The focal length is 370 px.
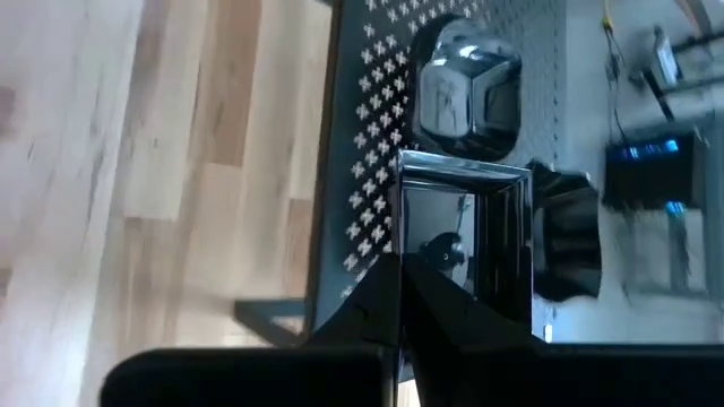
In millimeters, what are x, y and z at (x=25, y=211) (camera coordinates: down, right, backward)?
(5, -218, -230)

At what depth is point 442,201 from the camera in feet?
0.423

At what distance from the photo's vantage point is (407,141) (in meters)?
0.214

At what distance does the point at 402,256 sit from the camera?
0.340ft

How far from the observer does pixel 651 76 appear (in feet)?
9.413

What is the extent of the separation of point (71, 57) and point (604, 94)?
3.135m

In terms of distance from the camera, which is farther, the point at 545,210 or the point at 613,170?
the point at 613,170

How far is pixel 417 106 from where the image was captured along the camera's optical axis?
0.200 m

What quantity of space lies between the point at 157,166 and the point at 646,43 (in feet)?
13.143

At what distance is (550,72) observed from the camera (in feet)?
1.021

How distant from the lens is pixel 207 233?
291mm

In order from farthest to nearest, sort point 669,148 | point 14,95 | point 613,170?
point 613,170
point 669,148
point 14,95

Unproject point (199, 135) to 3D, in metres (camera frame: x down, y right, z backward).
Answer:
(-0.055, -0.136, -0.292)

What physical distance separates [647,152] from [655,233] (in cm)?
63.2

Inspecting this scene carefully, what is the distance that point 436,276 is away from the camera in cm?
8.6

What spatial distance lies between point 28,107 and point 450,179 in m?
0.276

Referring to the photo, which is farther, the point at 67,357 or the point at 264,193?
the point at 264,193

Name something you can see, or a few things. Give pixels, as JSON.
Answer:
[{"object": "square plate", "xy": [464, 226]}]
